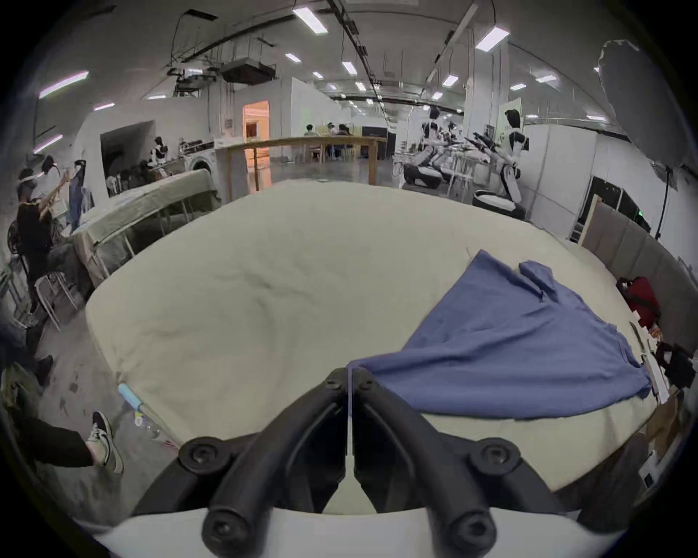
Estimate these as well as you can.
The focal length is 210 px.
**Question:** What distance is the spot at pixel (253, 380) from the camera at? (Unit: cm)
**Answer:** 18.6 cm

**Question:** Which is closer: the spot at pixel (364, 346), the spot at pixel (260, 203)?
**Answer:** the spot at pixel (364, 346)

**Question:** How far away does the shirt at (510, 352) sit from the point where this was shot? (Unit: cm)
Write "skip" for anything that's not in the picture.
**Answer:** 20.4 cm

